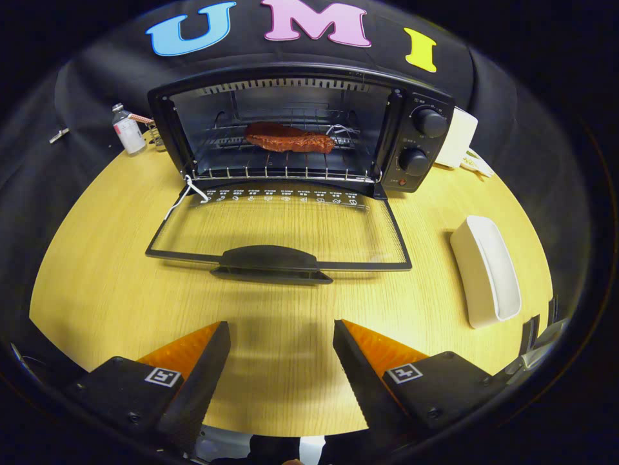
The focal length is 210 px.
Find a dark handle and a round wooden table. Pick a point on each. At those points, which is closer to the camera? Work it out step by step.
Dark handle: at (271, 261), depth ≈ 18.3 cm
Round wooden table: at (105, 283), depth ≈ 21.6 cm
Depths: 18.3 < 21.6
Answer: dark handle
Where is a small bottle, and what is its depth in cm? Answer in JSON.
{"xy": [126, 131], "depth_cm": 33.6}
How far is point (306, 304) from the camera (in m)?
0.192
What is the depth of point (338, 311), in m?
0.185
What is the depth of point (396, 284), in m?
0.197
